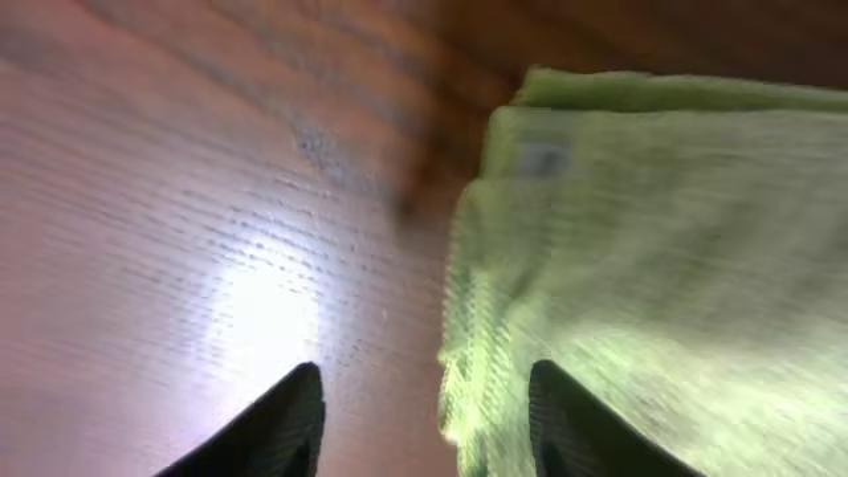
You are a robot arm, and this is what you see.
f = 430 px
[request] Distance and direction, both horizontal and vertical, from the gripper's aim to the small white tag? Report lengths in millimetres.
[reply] right 32mm, up 43mm
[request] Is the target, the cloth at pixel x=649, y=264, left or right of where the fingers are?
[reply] right
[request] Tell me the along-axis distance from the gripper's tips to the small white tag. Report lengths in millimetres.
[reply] 40mm
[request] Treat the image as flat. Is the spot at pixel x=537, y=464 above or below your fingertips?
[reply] below
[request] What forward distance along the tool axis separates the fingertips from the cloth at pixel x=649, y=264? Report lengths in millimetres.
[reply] 30mm
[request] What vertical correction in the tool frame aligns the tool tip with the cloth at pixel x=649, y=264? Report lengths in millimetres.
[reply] up 16mm
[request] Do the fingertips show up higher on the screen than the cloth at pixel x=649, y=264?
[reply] no
